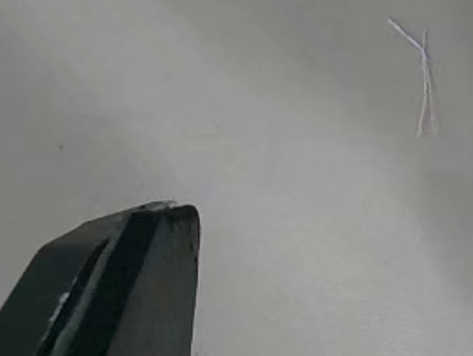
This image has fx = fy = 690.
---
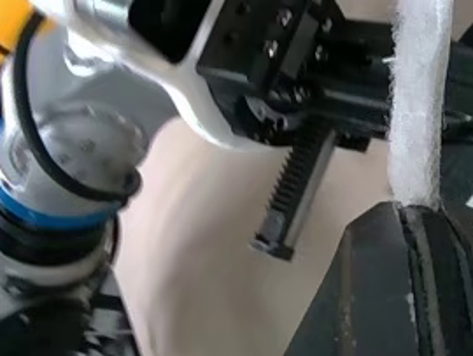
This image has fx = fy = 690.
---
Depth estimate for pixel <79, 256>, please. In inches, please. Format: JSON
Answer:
{"answer_in": 14.0}
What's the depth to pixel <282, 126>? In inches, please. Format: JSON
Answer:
{"answer_in": 8.9}
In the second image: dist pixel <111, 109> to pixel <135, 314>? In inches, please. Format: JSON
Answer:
{"answer_in": 7.3}
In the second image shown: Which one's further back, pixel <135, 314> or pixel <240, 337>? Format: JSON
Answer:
{"answer": "pixel <135, 314>"}
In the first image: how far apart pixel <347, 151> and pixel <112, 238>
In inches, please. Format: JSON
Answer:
{"answer_in": 2.5}
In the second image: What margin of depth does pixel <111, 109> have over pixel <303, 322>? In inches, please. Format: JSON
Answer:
{"answer_in": 8.5}
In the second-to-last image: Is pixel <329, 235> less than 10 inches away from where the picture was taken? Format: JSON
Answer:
{"answer": true}
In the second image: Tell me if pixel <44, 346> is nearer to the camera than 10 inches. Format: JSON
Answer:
{"answer": false}
